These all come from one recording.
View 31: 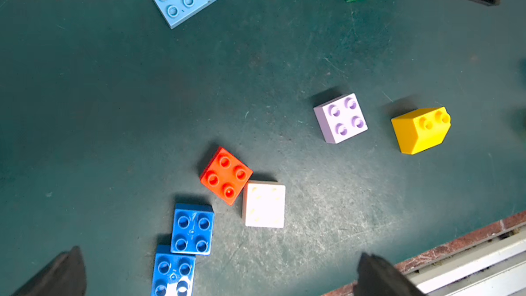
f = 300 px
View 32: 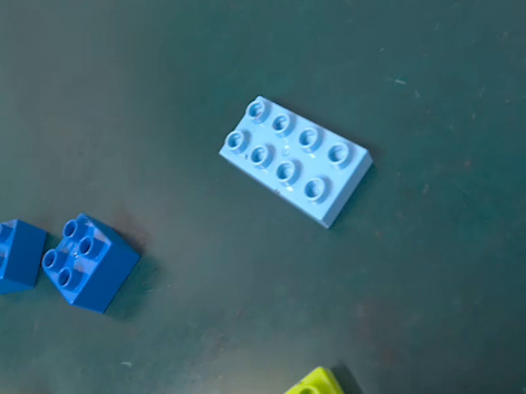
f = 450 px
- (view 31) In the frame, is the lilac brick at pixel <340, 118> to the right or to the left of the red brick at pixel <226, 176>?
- Right
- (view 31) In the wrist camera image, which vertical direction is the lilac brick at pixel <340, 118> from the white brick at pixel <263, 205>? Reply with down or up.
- Up
